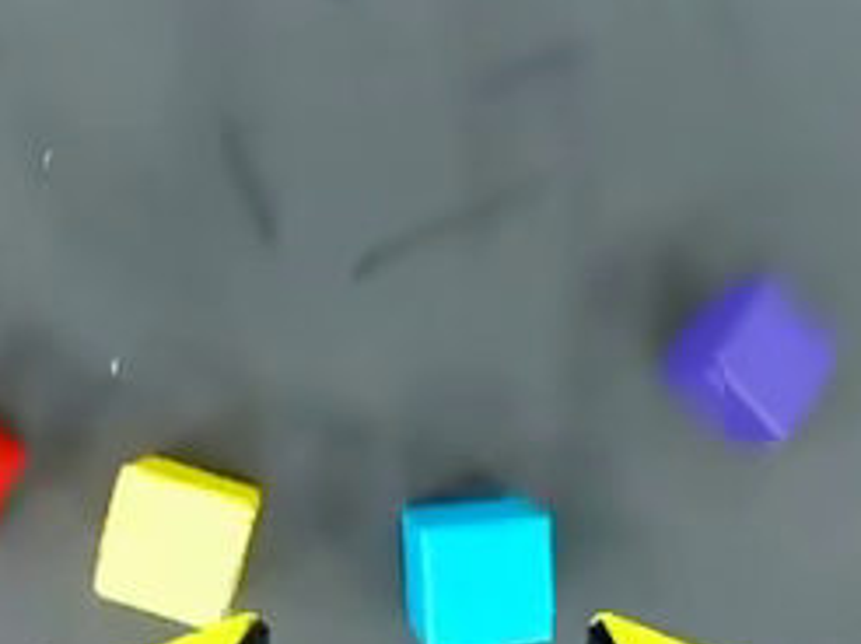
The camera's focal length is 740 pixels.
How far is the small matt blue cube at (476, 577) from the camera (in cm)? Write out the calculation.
Real size: about 3.1 cm
Opposite edges: (409, 581), (552, 573)
Apparent size = sqrt((552 - 409)^2 + (581 - 573)^2) = 143 px
Distance from the camera = focal length * real size / apparent size = 740 * 3.1 / 143 = 16.0 cm
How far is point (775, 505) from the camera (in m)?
0.203
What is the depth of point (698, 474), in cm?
19.9
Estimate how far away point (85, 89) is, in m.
0.175
